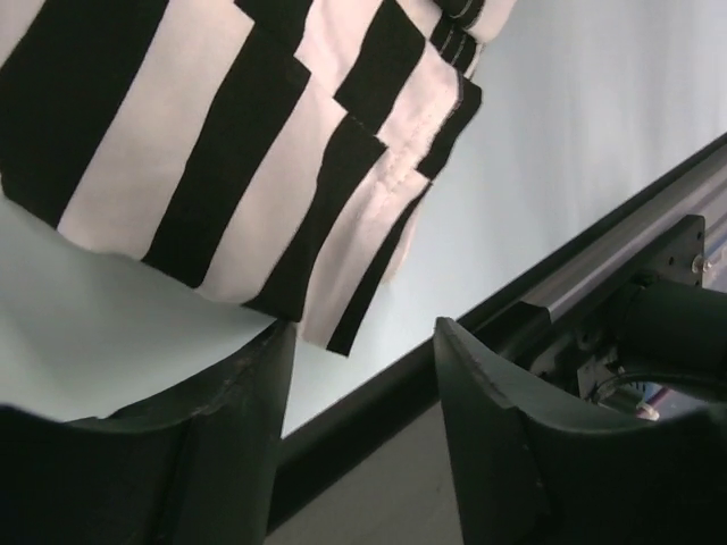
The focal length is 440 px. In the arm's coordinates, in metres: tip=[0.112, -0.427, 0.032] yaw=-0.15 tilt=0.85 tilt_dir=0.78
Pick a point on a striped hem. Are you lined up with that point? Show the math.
Striped hem: at (227, 148)
Where the gripper would land if lowered straight down: (337, 311)
Offset right in the image: about -0.036 m
Offset up in the image: about 0.057 m
Image right, in the arm's axes = (cos(yaw), sin(yaw)) = (cos(-0.15), sin(-0.15)) = (0.989, -0.149)
Image up, in the arm's axes = (-sin(yaw), cos(yaw)) = (0.149, 0.989)
Move = offset right * image right + offset up * image up = -0.036 * (0.989, -0.149) + 0.057 * (0.149, 0.989) = (-0.027, 0.062) m
New position = tip + move = (0.112, -0.427) + (-0.027, 0.062) = (0.085, -0.365) m
Distance to move = sqrt((-0.027)^2 + 0.062^2) = 0.068 m
Lined up (within 0.02 m)? 0.068 >= 0.02, so no
